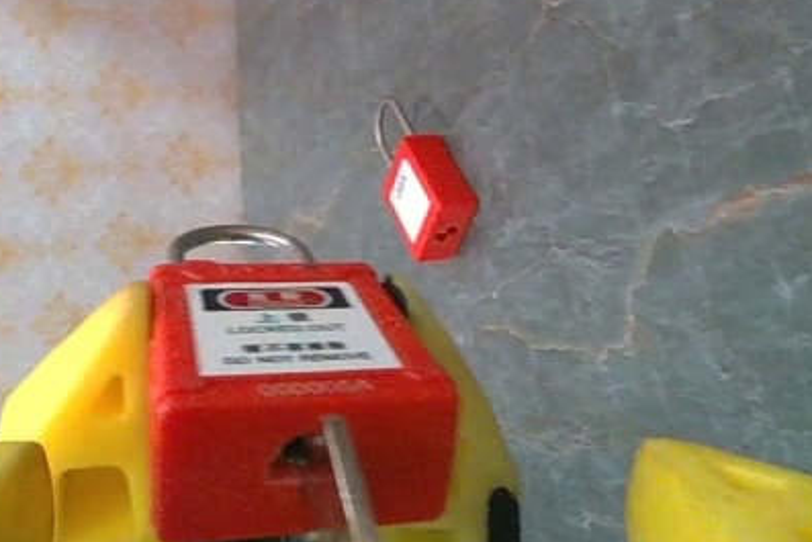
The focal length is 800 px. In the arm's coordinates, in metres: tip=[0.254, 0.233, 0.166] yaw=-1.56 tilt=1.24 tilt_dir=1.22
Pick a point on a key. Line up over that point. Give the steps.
Key: at (348, 522)
Spot straight below the gripper: (344, 477)
Error right in the picture ≈ 0.001 m
Error up in the picture ≈ -0.005 m
Picture right, in the arm's axes = (cos(yaw), sin(yaw)) = (cos(-1.56), sin(-1.56)) = (0.011, -1.000)
Picture up, in the arm's axes = (-sin(yaw), cos(yaw)) = (1.000, 0.011)
Move = error right × picture right + error up × picture up = 0.001 × (0.011, -1.000) + (-0.005) × (1.000, 0.011) = (-0.005, -0.001) m
New position = tip + move = (0.254, 0.233) + (-0.005, -0.001) = (0.249, 0.232) m
Length of the move = √((-0.005)² + (-0.001)²) = 0.005 m
Lined up before moving (within 0.02 m)? 0.005 < 0.02, so yes
